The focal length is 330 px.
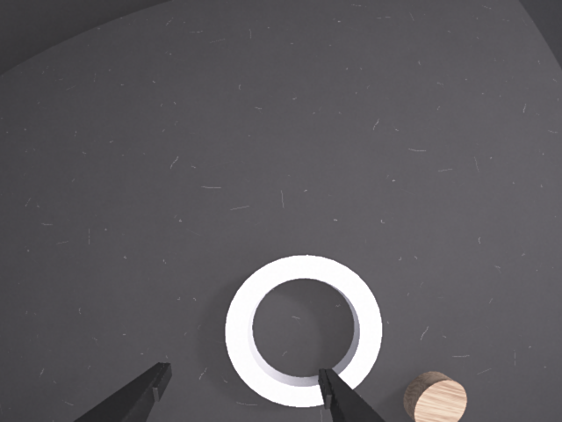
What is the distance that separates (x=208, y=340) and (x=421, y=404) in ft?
0.54

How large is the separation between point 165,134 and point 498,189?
11.70 inches

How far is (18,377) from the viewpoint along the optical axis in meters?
0.23

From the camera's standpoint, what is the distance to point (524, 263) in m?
0.23

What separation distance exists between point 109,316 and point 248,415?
0.456ft

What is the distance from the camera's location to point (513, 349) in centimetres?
21.2

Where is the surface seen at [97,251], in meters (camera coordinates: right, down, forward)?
(-0.159, 0.035, 0.250)

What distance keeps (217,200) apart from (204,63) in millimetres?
137

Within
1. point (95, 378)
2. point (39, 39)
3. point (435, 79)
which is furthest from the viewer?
point (39, 39)

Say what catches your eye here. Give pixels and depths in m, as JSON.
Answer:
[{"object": "cylinder", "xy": [435, 398], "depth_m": 0.186}]

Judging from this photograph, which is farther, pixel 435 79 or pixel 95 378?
pixel 435 79

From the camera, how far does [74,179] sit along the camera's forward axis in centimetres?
26.6

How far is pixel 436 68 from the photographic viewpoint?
0.888ft

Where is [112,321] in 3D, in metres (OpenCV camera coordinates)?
(-0.140, 0.092, 0.236)

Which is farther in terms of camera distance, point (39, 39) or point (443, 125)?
point (39, 39)

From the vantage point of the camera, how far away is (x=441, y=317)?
0.22m

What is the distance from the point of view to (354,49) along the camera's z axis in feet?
0.91

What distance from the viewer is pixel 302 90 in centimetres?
27.1
